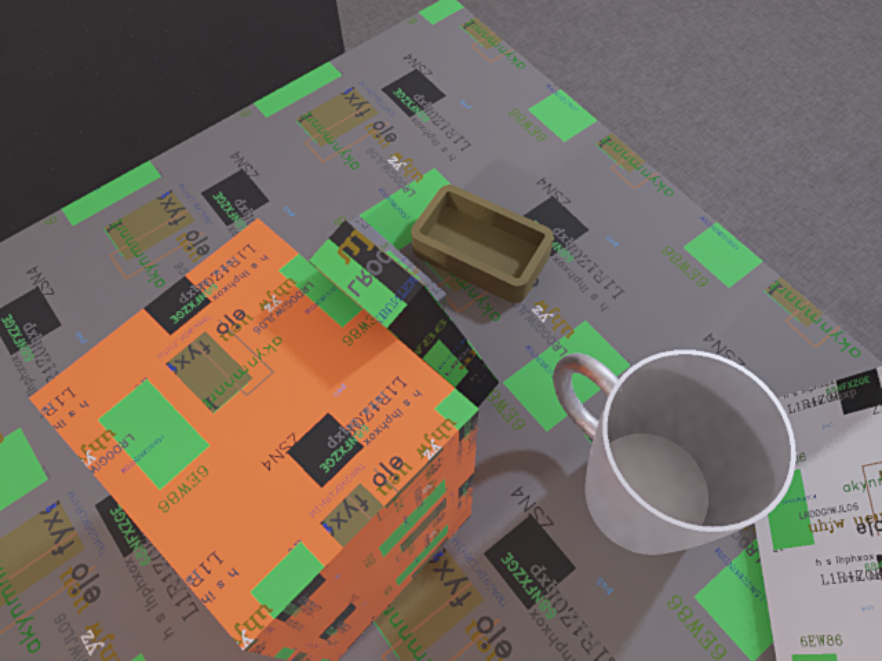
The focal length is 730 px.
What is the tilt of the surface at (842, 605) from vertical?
37°
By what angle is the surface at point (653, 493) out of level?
0°
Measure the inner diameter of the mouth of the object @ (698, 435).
79 millimeters
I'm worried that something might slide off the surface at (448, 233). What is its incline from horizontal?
0°
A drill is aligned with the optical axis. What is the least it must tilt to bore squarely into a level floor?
27°
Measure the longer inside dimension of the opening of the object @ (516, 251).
73 millimeters
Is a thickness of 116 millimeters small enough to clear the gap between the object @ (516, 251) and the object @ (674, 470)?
No
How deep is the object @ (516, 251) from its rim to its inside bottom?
17 millimeters
